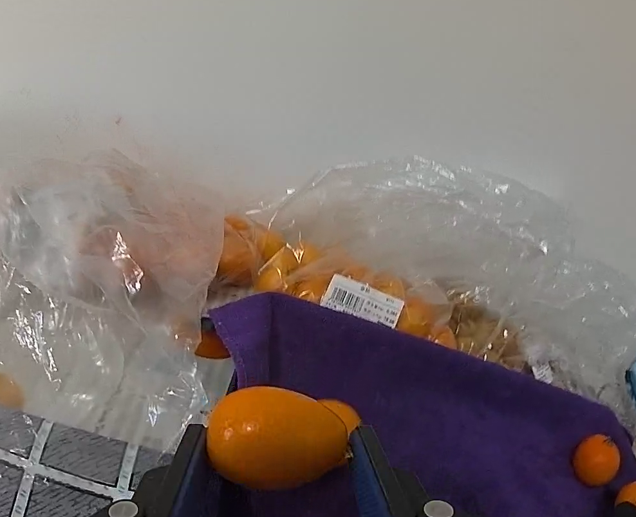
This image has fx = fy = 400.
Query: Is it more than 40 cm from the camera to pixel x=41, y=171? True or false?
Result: false
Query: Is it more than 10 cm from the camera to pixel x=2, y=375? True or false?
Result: true
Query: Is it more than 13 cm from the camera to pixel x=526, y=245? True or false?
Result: true
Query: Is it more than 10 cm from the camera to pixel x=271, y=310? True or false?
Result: true
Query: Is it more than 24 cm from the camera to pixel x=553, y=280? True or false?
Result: true
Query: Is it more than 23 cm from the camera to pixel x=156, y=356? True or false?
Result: false
